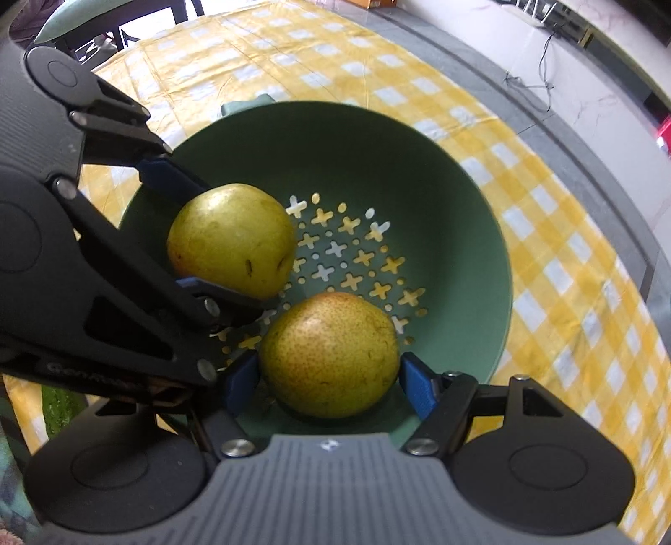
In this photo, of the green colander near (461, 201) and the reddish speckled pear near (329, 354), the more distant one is the green colander.
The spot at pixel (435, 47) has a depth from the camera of 1.071 m.
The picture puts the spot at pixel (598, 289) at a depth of 0.228 m.
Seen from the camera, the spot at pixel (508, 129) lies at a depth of 0.291 m.
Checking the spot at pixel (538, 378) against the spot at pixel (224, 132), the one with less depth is the spot at pixel (224, 132).
